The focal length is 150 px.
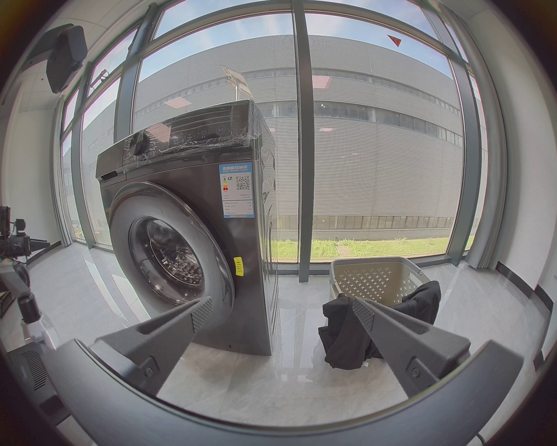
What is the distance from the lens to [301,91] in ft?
2.03

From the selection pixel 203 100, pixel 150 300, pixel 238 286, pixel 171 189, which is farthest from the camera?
pixel 203 100

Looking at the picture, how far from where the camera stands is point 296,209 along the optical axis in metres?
0.95

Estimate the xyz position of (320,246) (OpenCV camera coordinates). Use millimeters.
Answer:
(297, 164, 1047)

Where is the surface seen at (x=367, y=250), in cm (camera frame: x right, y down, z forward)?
(66.6, 21.0, 103.5)

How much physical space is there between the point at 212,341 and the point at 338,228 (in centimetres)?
96.6

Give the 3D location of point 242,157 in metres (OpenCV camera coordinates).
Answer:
(-0.070, -0.125, 0.270)

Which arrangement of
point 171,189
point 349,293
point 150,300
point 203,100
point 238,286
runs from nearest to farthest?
point 171,189 < point 238,286 < point 150,300 < point 349,293 < point 203,100

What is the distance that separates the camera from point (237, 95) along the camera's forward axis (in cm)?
74.8

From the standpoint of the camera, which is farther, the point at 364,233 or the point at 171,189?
the point at 364,233

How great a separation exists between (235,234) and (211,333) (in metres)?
0.45

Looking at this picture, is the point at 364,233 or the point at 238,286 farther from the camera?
the point at 364,233

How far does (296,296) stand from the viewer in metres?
0.85

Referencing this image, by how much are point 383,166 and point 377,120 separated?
302 mm

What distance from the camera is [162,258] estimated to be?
0.48 meters

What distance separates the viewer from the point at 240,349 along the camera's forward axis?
0.49 meters

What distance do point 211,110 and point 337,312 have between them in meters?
0.58

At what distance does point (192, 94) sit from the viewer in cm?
75.4

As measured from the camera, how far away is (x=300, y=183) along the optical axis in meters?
0.79

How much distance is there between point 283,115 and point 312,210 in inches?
23.39

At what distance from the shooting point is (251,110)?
0.25 metres

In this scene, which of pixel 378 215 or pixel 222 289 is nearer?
pixel 222 289

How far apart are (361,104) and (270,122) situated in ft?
1.92
